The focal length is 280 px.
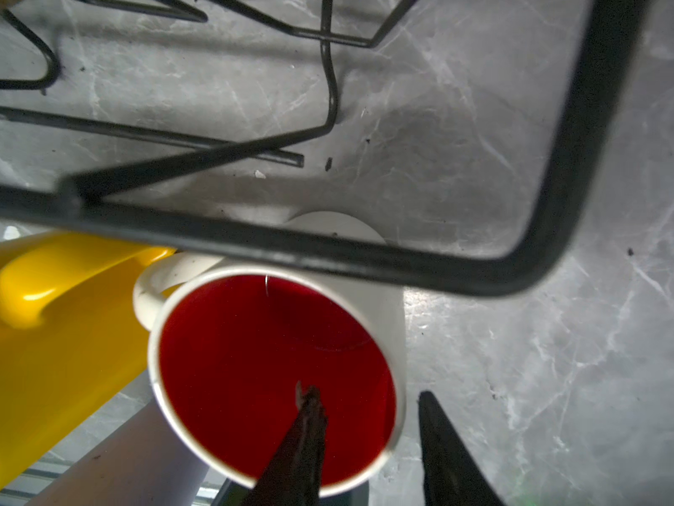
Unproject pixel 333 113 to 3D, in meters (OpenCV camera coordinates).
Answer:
(-0.001, -0.064, 0.138)

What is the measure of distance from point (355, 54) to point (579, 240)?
0.461 feet

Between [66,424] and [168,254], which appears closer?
[66,424]

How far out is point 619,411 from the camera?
0.154m

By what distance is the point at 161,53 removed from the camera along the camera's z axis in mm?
150

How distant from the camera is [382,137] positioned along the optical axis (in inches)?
5.43

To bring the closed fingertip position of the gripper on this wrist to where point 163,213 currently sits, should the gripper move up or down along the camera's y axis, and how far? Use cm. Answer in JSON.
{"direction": "up", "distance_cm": 5.3}

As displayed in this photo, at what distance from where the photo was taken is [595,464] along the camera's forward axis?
16.8cm

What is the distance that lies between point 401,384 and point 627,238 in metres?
0.140

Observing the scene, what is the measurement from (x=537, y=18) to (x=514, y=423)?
20.7 centimetres

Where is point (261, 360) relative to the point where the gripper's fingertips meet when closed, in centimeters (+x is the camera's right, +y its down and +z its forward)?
(-4.7, 0.2, 5.2)

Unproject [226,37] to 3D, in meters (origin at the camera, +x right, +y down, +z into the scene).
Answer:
(-0.052, -0.097, 0.140)

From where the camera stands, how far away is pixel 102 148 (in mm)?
174

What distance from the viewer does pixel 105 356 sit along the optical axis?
0.131 metres

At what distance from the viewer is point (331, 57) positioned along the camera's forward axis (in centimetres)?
13.2

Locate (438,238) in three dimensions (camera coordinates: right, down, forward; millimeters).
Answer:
(56, -8, 147)

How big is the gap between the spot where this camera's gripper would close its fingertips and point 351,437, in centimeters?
2.7

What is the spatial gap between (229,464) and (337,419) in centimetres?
4.2

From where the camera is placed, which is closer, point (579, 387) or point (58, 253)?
point (58, 253)

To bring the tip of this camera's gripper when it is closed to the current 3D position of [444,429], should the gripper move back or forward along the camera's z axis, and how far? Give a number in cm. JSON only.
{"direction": "back", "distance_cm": 1.9}

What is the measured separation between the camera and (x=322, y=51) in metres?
0.132

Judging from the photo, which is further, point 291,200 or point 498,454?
point 498,454

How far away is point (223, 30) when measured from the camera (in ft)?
0.458

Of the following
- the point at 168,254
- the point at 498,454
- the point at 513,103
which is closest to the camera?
the point at 513,103

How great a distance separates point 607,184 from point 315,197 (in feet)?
0.473

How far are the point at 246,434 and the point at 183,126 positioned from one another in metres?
0.144

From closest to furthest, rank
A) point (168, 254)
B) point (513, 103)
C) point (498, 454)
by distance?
point (513, 103), point (168, 254), point (498, 454)
